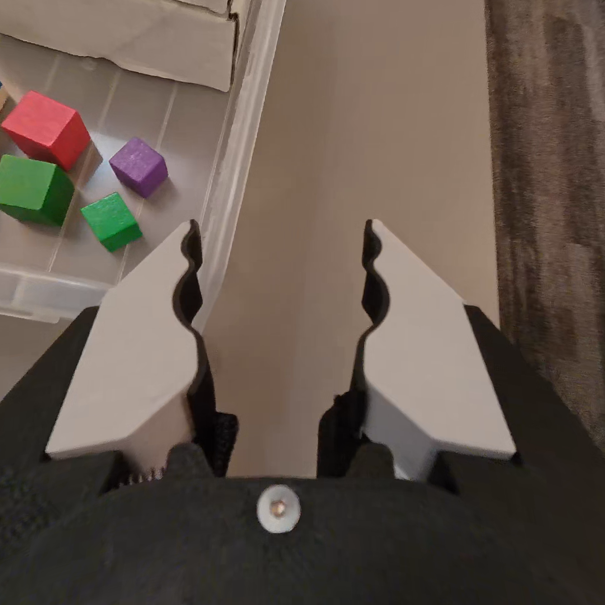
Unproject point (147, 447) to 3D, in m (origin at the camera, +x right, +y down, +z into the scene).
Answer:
(-0.028, 0.025, 0.066)

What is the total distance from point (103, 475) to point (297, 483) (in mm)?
30

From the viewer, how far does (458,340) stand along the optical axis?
0.279 ft

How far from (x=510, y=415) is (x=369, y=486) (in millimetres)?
33

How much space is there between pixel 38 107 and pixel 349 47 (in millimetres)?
208

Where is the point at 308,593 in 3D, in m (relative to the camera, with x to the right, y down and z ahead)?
(0.000, 0.033, 0.047)

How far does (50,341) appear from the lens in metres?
0.18

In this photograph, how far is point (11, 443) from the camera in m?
0.06

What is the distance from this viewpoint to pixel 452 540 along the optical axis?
52 millimetres

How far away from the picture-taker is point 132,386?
0.232 ft

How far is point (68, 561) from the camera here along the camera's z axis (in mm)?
47

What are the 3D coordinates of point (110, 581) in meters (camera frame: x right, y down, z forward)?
(-0.023, 0.032, 0.046)

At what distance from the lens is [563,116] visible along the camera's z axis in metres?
1.32

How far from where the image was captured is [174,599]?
0.149 feet

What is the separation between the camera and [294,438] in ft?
0.67
